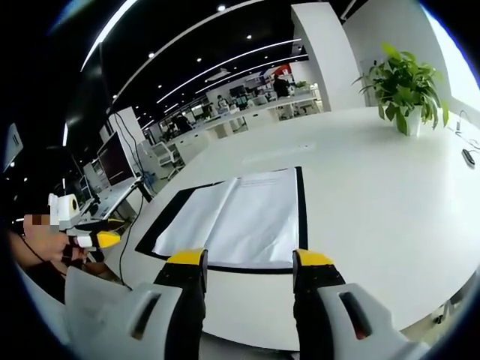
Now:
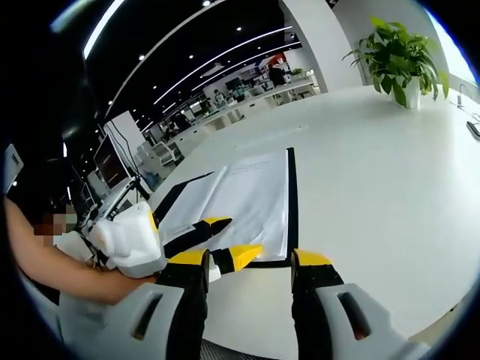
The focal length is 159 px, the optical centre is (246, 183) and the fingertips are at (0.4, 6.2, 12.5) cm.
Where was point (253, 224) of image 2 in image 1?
[266, 235]
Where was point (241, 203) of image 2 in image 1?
[254, 216]
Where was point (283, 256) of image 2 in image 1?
[290, 264]
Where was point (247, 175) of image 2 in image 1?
[259, 189]
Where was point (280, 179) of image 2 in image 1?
[290, 196]
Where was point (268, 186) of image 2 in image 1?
[279, 202]
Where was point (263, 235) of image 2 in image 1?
[275, 246]
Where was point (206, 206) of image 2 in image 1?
[219, 216]
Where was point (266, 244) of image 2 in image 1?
[277, 255]
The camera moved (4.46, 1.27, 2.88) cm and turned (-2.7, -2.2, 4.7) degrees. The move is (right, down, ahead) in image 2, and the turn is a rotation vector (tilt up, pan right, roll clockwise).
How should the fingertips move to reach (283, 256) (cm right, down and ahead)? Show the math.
In image 1: (290, 264)
Lens distortion: too large to triangulate
Estimated depth ≈ 18.0 cm
Right of the camera ≈ 4.6 cm
Down from the camera ≈ 9.2 cm
From the fingertips = (right, down, depth) − fingertips = (4.6, 9.2, 18.0) − (0.4, 6.2, 12.5) = (4.2, 3.0, 5.5) cm
Would the fingertips close on that exact spot? no
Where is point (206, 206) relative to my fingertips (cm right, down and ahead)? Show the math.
In image 1: (219, 216)
Lens distortion: small
Corrected for the turn = (219, 216) rotated by (2.7, 2.2, -4.7) degrees = (228, 210)
Parallax in x = 228 − 206 = 22 px
Pixels from centre = 228 − 246 = -18 px
Depth = (focal length × move right − pixels from centre × move ahead) / parallax = (159 × 4.46 − (-18) × 2.88) / 22 = (709.14 − (-51.84)) / 22 = 760.98 / 22 = 34.6 cm
Right of the camera ≈ -8.9 cm
Down from the camera ≈ 5.2 cm
From the fingertips = (right, down, depth) − fingertips = (-8.9, 5.2, 34.6) − (0.4, 6.2, 12.5) = (-9.3, -1.0, 22.1) cm
Would the fingertips close on that exact spot? no
